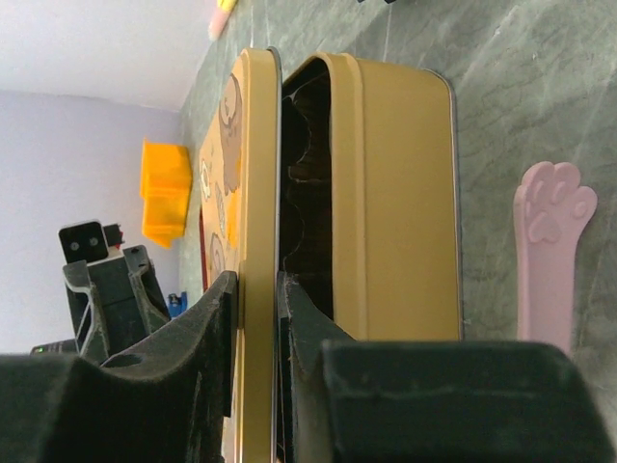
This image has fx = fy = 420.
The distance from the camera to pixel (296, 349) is 7.9 cm.
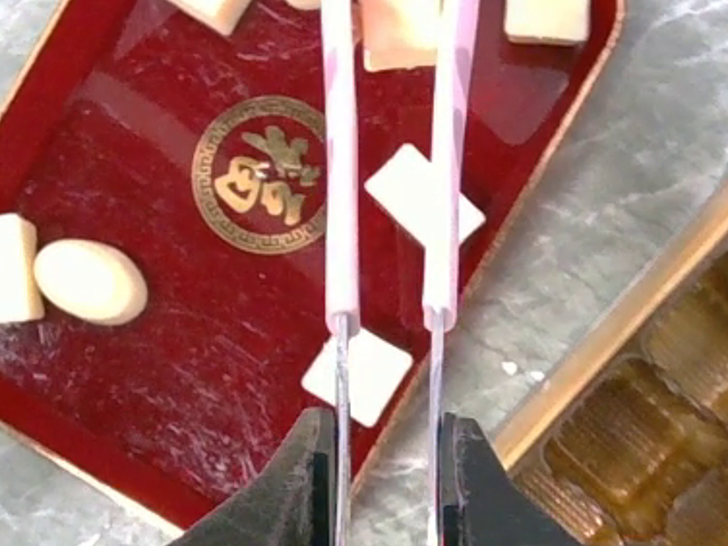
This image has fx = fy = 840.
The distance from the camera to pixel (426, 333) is 29.1 cm.
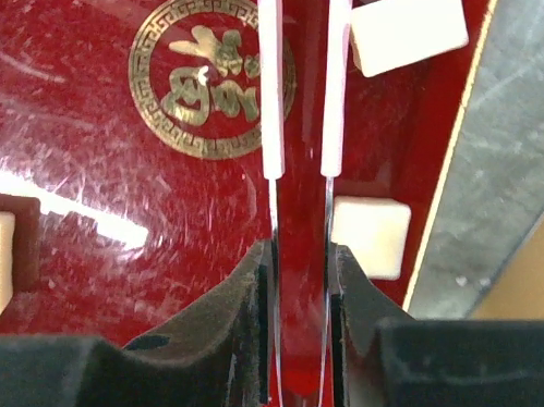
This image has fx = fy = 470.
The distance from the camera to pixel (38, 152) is 16.9 cm.
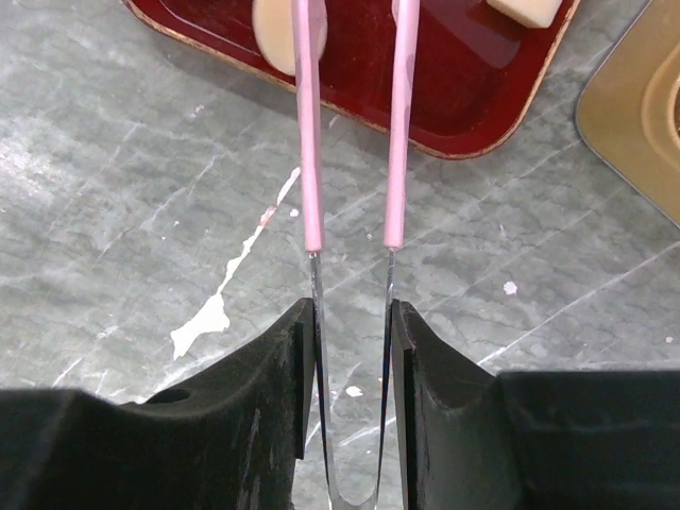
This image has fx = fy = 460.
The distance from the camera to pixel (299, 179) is 20.7 cm.
